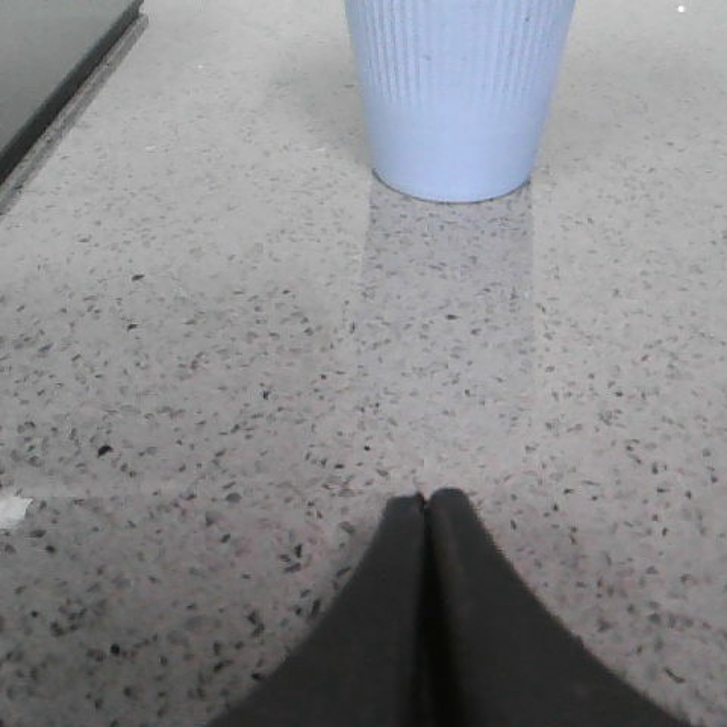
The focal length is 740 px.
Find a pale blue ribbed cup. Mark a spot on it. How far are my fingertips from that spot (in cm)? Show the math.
Where the fingertips would meet: pixel (434, 548), depth ≈ 11.7 cm
Pale blue ribbed cup: pixel (456, 74), depth ≈ 21.3 cm
Ahead = object depth - fingertip depth = 21.3 - 11.7 = 9.6 cm
Right of the fingertips ≈ 0.7 cm
Down from the fingertips ≈ -11.0 cm
Total distance = √(ahead² + right² + down²) = √(9.6² + 0.7² + (-11.0)²) = 14.6 cm
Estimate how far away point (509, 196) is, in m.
0.250
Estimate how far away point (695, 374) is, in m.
0.182
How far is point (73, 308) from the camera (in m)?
0.198
